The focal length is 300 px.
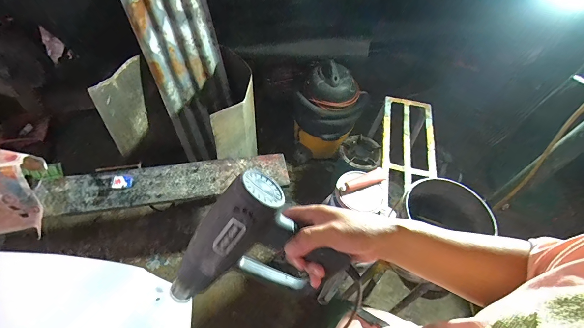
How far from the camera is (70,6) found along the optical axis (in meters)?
1.556

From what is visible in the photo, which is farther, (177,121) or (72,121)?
(72,121)

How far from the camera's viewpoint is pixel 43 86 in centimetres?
172.8

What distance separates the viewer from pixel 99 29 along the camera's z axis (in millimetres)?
1634

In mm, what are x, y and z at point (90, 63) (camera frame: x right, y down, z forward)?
(-1165, -582, 1726)

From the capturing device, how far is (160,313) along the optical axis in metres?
0.534

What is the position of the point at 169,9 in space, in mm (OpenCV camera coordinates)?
(-547, -695, 1336)

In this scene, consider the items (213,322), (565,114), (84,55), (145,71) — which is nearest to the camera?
(565,114)

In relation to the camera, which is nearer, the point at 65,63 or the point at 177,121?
the point at 177,121

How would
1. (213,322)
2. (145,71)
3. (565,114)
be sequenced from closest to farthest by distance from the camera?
(565,114)
(213,322)
(145,71)

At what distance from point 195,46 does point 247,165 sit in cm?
64.9

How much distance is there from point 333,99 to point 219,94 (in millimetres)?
611

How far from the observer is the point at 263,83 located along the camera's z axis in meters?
1.560

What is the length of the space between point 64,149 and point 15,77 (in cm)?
45.6

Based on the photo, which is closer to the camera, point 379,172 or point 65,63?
point 379,172

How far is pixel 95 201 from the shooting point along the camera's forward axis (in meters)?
1.173

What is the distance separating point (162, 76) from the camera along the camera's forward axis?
56.31 inches

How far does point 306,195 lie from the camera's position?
6.113ft

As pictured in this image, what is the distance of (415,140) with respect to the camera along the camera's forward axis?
1289 mm

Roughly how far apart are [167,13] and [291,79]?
0.634 metres

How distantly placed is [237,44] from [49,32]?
3.495 ft

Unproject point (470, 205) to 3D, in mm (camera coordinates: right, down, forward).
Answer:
(482, 113, 804)

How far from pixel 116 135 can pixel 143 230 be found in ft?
1.688
